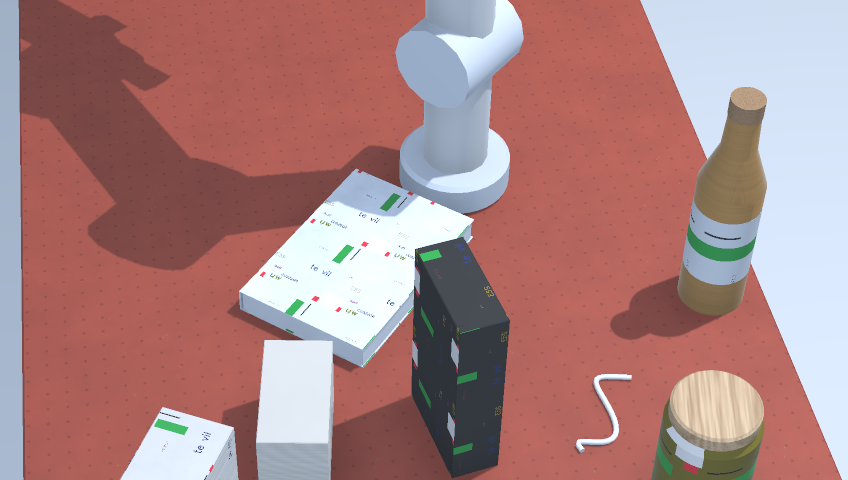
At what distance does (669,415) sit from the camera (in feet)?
4.439

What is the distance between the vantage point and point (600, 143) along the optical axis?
68.78 inches

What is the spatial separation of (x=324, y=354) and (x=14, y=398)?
1085 mm

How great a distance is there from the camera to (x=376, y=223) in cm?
162.5

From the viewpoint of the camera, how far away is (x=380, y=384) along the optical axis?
1517 mm

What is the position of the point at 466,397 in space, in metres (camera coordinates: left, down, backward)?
(-0.033, 0.124, -1.377)

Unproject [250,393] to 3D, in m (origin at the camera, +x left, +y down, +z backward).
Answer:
(0.149, 0.132, -1.507)

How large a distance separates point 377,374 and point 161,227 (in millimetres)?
273

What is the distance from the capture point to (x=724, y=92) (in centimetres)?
290.8

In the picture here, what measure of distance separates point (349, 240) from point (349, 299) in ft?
0.244

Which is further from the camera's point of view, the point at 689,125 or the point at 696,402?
the point at 689,125

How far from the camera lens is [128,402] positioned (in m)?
1.497

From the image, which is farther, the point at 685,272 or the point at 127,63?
the point at 127,63

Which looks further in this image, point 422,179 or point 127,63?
point 127,63

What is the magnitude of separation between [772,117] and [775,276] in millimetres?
366

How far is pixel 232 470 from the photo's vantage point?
1229 millimetres

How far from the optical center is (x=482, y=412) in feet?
4.589
